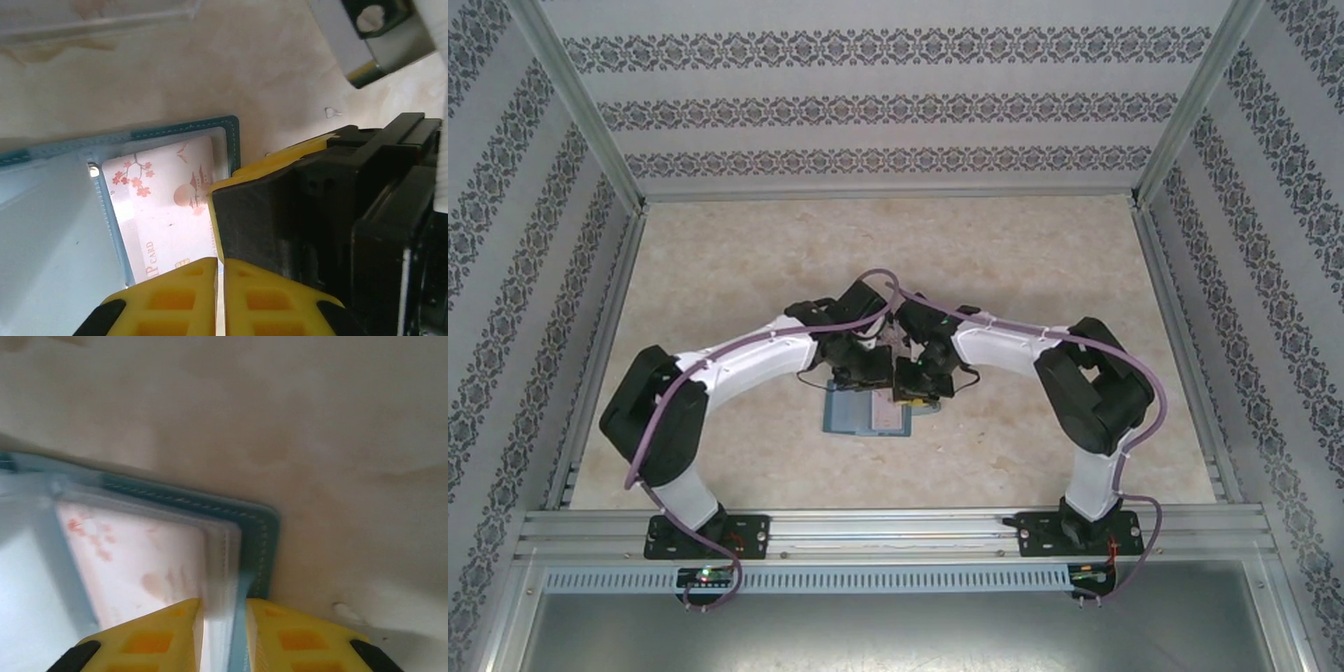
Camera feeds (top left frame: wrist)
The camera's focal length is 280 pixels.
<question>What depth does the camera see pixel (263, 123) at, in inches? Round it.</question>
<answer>6 in.</answer>
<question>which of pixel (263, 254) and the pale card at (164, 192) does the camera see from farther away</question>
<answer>The pale card at (164, 192).</answer>
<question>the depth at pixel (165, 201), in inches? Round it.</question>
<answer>6 in.</answer>
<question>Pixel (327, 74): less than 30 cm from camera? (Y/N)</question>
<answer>Y.</answer>
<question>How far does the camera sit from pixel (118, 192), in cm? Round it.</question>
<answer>13 cm.</answer>
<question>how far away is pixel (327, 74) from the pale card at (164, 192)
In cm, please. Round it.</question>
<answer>12 cm.</answer>
